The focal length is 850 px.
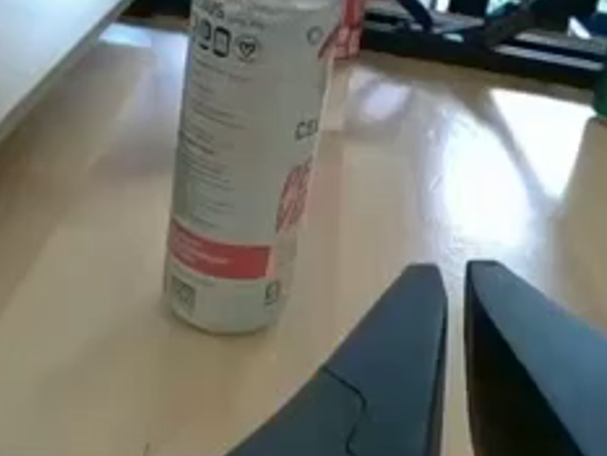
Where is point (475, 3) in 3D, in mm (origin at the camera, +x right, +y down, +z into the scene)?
(212, -275, 1005)

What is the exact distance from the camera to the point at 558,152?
0.611 m

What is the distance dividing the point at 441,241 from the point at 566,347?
0.396 metres

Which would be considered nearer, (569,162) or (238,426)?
(238,426)

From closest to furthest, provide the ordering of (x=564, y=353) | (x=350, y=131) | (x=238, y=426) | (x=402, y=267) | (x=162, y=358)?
(x=564, y=353)
(x=238, y=426)
(x=162, y=358)
(x=402, y=267)
(x=350, y=131)

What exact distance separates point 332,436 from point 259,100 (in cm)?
24.8

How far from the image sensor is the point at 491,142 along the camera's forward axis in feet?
1.984

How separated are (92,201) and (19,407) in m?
0.151

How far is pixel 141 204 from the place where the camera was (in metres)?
0.456

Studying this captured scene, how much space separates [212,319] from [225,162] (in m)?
0.081

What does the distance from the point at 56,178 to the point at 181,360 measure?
6.30 inches

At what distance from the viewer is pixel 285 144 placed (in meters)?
0.319

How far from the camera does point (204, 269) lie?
14.06 inches

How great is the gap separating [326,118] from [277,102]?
0.964 feet

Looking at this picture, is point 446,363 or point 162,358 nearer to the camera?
point 446,363

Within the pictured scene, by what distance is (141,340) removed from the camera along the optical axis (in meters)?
0.365

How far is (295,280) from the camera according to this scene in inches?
16.50

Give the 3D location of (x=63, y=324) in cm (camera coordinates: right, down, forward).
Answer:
(-9.9, 3.9, 36.6)

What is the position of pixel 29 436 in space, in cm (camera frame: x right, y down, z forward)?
(-9.5, 7.2, 31.1)

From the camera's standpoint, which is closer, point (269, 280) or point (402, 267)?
point (269, 280)

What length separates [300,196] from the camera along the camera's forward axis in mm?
347

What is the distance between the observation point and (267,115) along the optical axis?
1.010 ft

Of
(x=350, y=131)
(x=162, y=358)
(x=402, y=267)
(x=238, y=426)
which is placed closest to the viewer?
(x=238, y=426)
